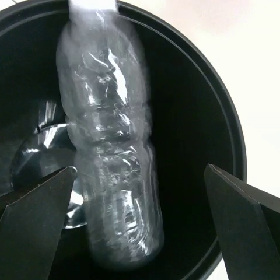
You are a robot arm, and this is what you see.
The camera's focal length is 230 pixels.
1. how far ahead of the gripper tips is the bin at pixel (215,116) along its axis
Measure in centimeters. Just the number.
8.8
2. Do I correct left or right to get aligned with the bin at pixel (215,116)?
right
